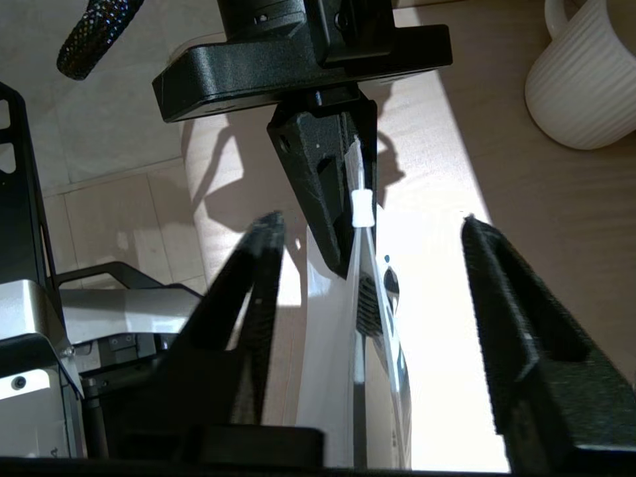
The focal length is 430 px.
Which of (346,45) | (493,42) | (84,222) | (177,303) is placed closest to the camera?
(346,45)

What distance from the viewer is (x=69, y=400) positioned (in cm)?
42.1

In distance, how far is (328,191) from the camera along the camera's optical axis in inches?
7.63

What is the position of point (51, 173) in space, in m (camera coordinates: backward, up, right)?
(-1.169, 0.174, -0.715)

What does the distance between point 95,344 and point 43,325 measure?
43.4cm

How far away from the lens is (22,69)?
1.262 m

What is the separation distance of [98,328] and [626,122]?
0.836 metres

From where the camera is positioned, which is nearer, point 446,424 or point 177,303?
point 446,424

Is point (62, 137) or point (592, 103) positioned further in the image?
point (62, 137)

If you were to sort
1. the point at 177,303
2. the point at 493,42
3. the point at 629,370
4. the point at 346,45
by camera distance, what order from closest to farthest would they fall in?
the point at 346,45, the point at 629,370, the point at 493,42, the point at 177,303

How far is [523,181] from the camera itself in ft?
1.057

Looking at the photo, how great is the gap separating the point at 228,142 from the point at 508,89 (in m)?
0.230

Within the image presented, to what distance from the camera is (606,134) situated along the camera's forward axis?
0.987ft

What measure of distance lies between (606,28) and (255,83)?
0.726 ft

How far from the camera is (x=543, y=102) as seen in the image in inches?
12.40

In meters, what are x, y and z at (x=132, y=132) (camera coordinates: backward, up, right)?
(-1.202, 0.295, -0.513)

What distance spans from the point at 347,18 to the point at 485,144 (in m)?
0.196

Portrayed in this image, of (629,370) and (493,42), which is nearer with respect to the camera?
(629,370)

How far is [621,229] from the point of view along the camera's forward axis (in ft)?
1.041

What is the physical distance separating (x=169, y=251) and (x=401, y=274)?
3.002ft

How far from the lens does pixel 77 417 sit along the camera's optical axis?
1.408 feet

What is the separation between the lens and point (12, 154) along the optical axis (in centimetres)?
46.7

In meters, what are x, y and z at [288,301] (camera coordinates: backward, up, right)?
(-0.290, -0.042, -0.020)
